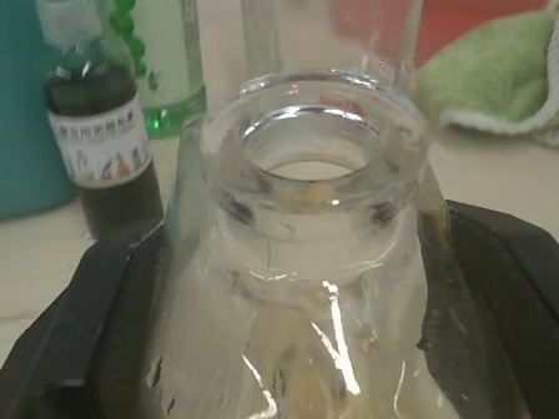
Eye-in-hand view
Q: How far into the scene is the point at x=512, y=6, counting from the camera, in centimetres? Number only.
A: 32.7
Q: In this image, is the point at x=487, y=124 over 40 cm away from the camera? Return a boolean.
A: false
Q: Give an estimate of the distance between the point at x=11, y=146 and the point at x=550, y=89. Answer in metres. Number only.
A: 0.281
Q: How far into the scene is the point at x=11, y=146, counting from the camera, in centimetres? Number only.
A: 21.4
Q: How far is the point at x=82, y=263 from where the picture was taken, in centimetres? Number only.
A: 7.0
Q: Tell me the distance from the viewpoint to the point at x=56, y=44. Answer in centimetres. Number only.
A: 17.7
